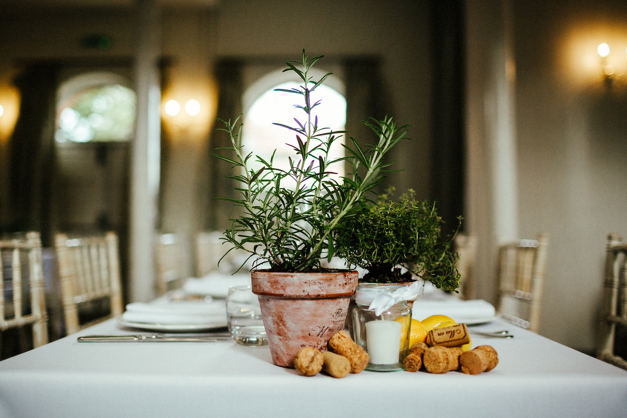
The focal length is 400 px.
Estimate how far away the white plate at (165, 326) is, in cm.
75.4
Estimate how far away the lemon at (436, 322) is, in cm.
62.8
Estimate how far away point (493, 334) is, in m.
0.72
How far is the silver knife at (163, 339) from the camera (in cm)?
68.8
